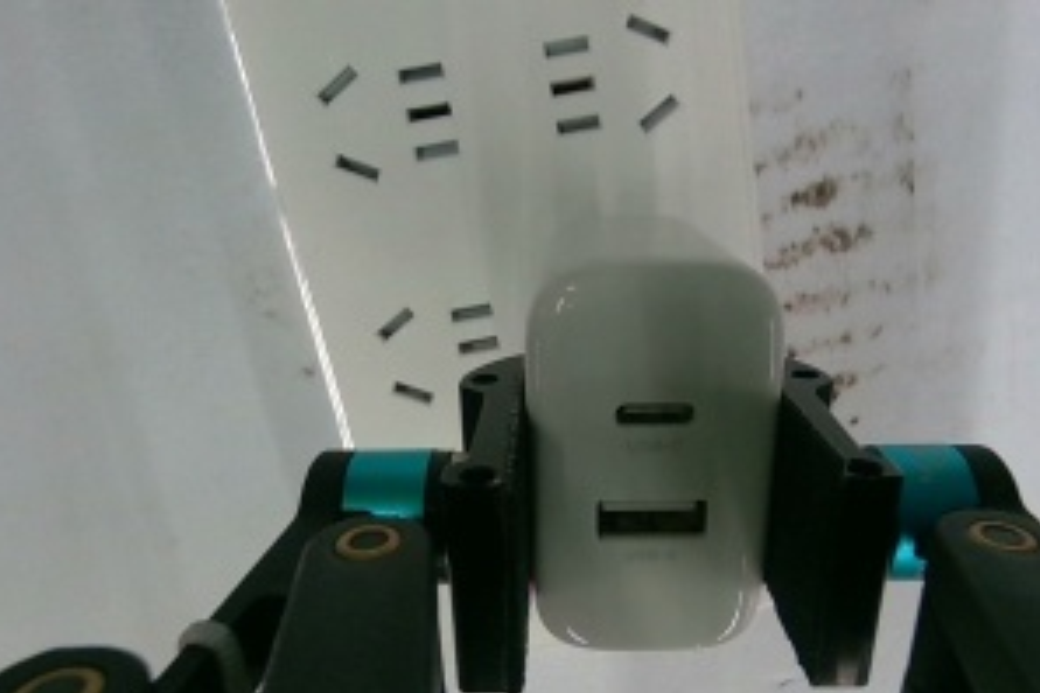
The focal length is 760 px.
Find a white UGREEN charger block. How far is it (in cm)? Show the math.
Pixel: (653, 323)
Edges: (534, 434), (772, 434)
Apparent span = 772 − 534 = 238 px
Physical span ≈ 3.0 cm
Distance from the camera = focal length × physical span / apparent span = 760 × 3.0 / 238 = 9.6 cm
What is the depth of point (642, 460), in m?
0.097
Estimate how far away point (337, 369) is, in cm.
14.4
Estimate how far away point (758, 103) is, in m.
0.161
